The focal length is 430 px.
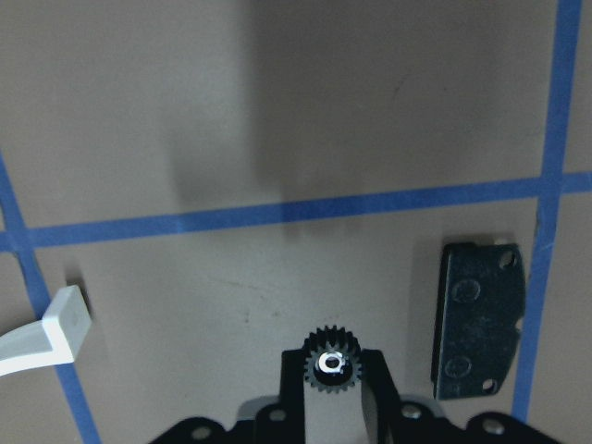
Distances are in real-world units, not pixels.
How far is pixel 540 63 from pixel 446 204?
0.069 metres

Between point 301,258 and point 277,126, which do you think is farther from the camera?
point 301,258

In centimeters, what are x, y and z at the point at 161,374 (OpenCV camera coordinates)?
(-7.1, 7.8, 22.3)

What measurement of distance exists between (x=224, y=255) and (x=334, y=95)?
8.7cm

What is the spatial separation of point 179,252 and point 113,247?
0.098ft

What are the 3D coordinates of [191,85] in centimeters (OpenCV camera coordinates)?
(-4.3, -5.5, 17.2)

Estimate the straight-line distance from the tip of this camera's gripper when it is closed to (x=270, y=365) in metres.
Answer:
0.072

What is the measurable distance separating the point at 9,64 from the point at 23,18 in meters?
0.018

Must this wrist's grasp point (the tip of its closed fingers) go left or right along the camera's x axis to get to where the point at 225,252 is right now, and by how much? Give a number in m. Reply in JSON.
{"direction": "left", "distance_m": 0.046}

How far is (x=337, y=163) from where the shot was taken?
7.37 inches

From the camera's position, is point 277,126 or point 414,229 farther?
point 414,229

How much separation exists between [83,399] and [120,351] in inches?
1.52

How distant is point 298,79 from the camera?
6.82 inches

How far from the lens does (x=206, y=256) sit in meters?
0.200

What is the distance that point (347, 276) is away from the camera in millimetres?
208

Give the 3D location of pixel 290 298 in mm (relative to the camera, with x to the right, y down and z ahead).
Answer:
(-4, 37, 211)

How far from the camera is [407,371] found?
23.1 centimetres

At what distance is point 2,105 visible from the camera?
0.170 metres

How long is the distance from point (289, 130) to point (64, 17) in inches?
3.72

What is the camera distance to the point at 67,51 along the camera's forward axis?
16.4 centimetres

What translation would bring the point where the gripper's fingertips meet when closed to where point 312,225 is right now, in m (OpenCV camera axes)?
(-0.006, -0.057, 0.037)

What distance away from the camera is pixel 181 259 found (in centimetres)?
20.0

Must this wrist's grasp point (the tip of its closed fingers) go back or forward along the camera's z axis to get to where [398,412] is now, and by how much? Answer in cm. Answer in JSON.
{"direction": "back", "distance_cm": 4.6}

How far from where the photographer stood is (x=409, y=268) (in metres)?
0.208

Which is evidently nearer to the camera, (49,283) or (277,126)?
(277,126)
